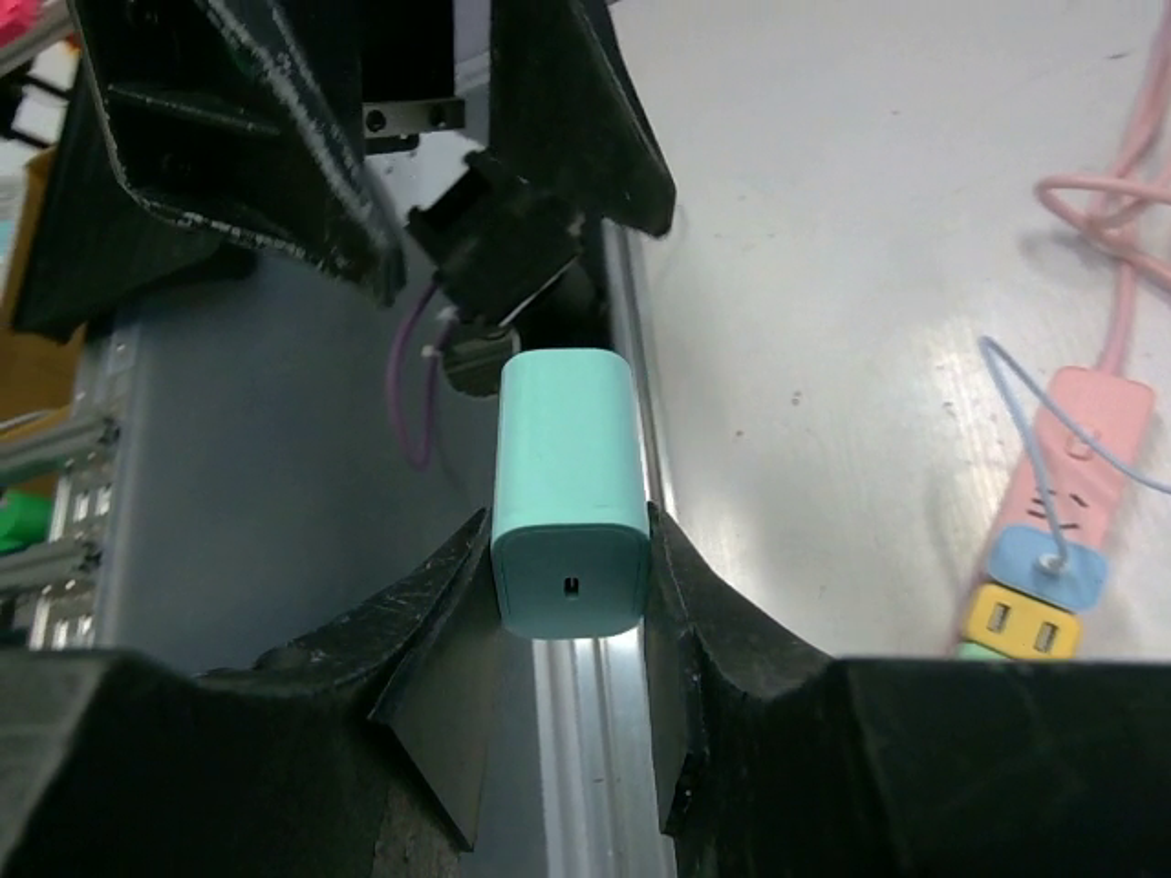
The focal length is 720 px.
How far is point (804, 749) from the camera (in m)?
0.03
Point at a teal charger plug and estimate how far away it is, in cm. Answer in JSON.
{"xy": [571, 525], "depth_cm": 11.7}
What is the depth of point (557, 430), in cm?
13.1
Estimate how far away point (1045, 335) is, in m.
0.40
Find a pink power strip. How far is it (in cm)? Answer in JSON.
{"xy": [1104, 403], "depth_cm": 35.1}
